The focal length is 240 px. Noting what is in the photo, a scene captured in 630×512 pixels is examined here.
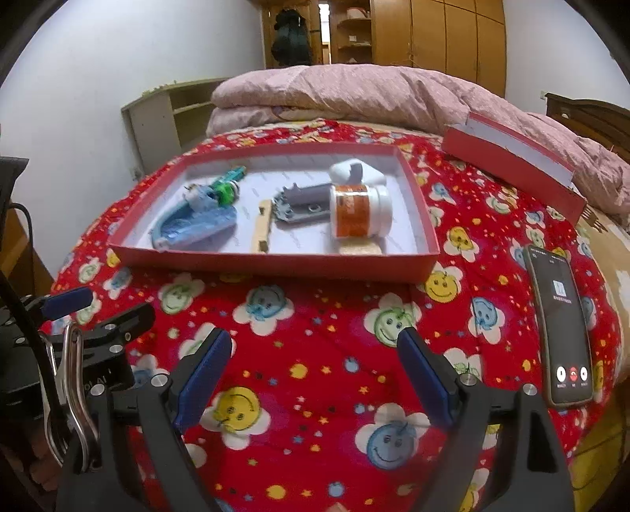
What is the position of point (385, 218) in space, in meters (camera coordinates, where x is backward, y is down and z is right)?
(-0.165, -0.033, 0.049)

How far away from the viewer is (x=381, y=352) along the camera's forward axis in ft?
0.441

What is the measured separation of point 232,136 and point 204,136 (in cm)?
155.2

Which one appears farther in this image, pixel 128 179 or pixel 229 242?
pixel 128 179

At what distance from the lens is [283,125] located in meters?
0.536

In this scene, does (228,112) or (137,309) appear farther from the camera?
(228,112)

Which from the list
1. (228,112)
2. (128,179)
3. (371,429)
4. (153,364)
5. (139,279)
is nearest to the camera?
(371,429)

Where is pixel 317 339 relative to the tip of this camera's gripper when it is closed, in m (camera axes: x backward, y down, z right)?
(-0.013, 0.009, 0.000)

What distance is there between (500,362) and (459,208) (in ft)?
0.555

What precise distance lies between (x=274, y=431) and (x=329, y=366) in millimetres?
49

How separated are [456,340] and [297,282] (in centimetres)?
11.6

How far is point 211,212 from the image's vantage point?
0.625ft

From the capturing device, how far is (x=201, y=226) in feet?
0.567

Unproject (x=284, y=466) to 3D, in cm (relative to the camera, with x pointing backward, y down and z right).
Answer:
(-9.3, 10.4, -1.6)

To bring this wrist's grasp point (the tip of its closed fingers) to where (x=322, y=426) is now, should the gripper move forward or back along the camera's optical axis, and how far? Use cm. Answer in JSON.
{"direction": "back", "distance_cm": 2.1}

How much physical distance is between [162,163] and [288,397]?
1.551 metres

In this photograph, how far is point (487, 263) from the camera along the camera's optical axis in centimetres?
16.7

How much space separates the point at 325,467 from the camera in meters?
0.092

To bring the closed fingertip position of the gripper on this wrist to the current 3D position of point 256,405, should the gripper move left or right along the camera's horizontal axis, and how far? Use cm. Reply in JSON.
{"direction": "left", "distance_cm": 3.4}

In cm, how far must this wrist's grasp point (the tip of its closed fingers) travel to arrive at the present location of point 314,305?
3.1

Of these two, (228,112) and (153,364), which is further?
(228,112)

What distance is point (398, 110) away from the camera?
57.0 centimetres

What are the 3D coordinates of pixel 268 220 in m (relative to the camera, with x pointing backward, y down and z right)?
(-0.198, -0.037, -0.039)

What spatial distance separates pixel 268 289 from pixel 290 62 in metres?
3.202

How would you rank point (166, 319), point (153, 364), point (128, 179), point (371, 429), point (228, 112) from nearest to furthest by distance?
point (371, 429), point (153, 364), point (166, 319), point (228, 112), point (128, 179)

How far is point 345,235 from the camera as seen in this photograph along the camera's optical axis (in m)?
0.174

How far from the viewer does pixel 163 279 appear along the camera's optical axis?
178mm
